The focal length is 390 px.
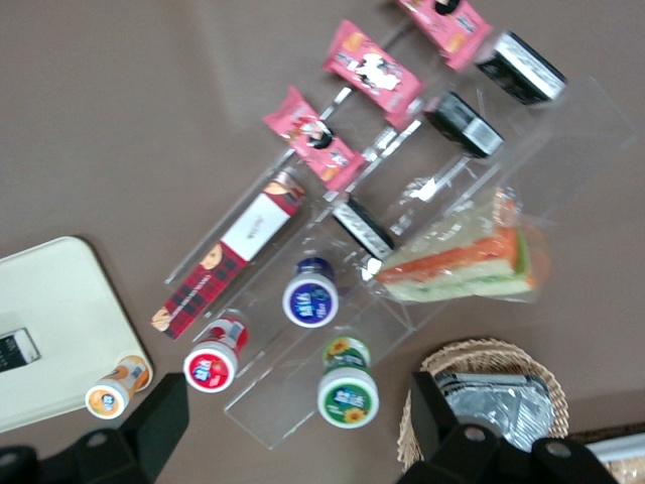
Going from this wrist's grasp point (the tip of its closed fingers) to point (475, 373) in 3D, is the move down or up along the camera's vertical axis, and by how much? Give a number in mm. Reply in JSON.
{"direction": "down", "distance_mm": 126}

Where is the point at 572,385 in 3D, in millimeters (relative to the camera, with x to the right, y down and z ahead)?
(380, 221, 594)

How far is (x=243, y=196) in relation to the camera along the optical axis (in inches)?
21.30

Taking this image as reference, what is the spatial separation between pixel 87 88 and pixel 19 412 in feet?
1.799

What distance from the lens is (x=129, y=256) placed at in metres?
0.571

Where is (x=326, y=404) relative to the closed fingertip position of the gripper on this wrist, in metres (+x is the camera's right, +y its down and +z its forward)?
(0.009, 0.095, 0.198)

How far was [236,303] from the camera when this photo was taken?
1.864ft

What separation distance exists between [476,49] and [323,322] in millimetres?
355

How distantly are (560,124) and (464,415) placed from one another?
1.384 feet

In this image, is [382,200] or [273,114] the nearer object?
[273,114]

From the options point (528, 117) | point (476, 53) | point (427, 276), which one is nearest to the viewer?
point (427, 276)

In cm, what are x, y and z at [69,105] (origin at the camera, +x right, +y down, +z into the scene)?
(-34.9, -18.6, 52.0)

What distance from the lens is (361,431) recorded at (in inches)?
24.78

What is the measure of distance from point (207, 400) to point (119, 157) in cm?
39.8

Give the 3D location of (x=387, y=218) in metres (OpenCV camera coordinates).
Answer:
(0.084, -0.034, 0.540)

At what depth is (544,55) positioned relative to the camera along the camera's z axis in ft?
1.573

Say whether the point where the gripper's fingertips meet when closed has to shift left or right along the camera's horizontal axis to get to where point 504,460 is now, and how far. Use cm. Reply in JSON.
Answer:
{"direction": "right", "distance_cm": 5.2}

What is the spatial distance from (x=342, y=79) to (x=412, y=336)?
0.378m

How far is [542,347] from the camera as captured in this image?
0.580m

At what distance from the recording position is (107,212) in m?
0.556

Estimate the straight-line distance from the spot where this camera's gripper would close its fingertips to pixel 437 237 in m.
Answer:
0.240

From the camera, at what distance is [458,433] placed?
9.7 centimetres

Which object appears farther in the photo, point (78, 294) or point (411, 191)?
point (78, 294)

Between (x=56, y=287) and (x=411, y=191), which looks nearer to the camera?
(x=411, y=191)

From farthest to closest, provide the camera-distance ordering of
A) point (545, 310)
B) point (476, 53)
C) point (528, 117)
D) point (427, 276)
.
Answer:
point (545, 310) → point (528, 117) → point (476, 53) → point (427, 276)

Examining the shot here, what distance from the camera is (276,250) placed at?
1.786 ft

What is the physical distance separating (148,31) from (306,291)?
39.5 centimetres
